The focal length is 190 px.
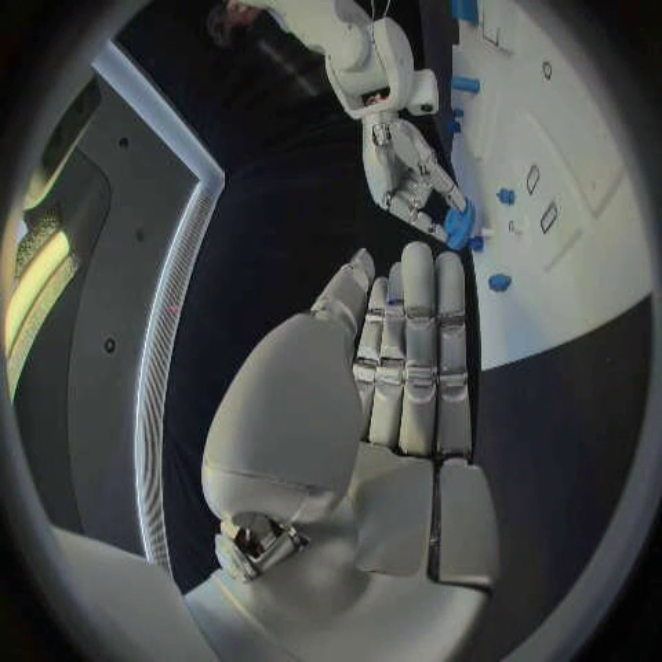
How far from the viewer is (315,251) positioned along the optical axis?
2.426ft

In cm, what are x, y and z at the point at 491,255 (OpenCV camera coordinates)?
(21.9, -8.5, 19.5)

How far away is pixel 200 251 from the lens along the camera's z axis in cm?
106.6

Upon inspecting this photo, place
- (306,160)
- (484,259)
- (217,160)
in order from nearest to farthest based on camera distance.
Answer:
(484,259)
(306,160)
(217,160)

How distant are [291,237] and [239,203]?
62.5 centimetres

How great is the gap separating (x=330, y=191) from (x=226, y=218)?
0.76 metres

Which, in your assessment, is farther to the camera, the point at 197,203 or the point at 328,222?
the point at 197,203

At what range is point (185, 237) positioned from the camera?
100.4 centimetres

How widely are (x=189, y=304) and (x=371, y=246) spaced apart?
3.523 ft

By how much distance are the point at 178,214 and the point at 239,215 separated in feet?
1.78

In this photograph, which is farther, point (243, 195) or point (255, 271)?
point (243, 195)

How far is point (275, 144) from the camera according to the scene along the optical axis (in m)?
1.13

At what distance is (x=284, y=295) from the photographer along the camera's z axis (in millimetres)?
727

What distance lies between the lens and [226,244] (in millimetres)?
967

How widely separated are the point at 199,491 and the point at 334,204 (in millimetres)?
1256

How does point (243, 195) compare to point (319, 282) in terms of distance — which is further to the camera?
point (243, 195)

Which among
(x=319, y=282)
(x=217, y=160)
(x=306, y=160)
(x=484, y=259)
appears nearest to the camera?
(x=484, y=259)

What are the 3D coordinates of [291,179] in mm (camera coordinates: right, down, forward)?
(-245, -707, 930)

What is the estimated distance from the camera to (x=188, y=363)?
818 millimetres

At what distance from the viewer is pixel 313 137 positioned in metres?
1.00

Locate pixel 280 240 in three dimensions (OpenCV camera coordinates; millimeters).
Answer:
(-251, -345, 819)

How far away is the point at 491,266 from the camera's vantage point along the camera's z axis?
0.648 ft

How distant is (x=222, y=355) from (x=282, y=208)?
0.66 meters
